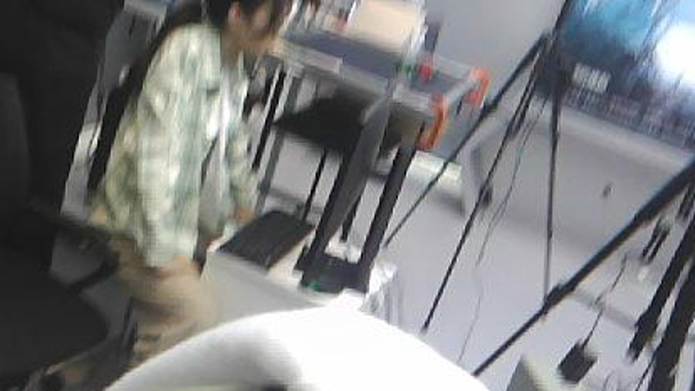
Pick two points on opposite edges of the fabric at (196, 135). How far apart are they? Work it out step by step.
True span: about 52.1 cm
Edges: (154, 263), (222, 58)
Span in pixels = sqrt((222 - 154)^2 + (263 - 58)^2) = 216 px
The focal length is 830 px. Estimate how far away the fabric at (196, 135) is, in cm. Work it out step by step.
Depth = focal length * true span / span in pixels = 830 * 52.1 / 216 = 200.2 cm
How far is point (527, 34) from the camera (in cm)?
468.4
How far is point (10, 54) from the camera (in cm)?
195.4
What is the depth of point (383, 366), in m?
0.11
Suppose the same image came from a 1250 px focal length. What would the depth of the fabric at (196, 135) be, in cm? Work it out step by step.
Depth = focal length * true span / span in pixels = 1250 * 52.1 / 216 = 301.5 cm
